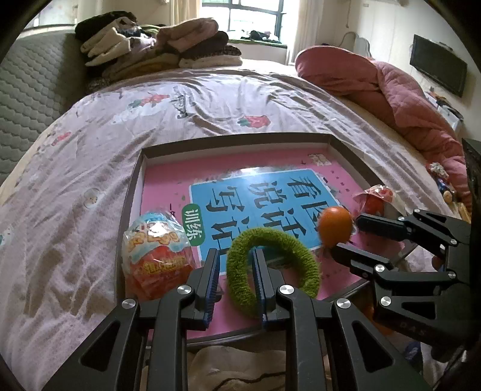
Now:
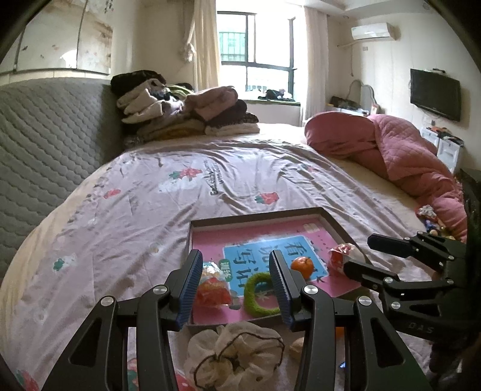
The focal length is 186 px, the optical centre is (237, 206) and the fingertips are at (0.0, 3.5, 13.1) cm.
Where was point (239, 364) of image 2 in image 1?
out of view
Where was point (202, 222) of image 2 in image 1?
[159, 148]
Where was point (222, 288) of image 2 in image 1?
[182, 268]
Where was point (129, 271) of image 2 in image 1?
[54, 238]
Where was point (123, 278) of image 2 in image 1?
[48, 250]
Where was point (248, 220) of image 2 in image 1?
[229, 145]
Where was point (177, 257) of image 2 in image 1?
[121, 206]
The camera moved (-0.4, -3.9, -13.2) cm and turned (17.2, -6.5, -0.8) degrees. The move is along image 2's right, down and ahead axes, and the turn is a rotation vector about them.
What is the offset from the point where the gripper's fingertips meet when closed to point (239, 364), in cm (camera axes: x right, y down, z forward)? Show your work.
In image 1: out of view, so can't triangulate
Depth by eye ≈ 15.0 cm
Right of the camera ≈ 0.2 cm
Down from the camera ≈ 17.5 cm
Offset = (right, down, depth) - fingertips = (0.2, 17.5, 15.0) - (0.0, 3.5, 13.1) = (0.2, 14.0, 1.9) cm
Would closing now pinch that exact spot? no
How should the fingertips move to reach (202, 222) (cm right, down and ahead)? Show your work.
In image 1: (159, 148)
Lens distortion: too large to triangulate
Depth by eye ≈ 38.0 cm
Right of the camera ≈ -7.3 cm
Down from the camera ≈ 3.3 cm
Offset = (right, down, depth) - fingertips = (-7.3, 3.3, 38.0) - (0.0, 3.5, 13.1) = (-7.3, -0.2, 24.9) cm
Would closing now pinch that exact spot? no
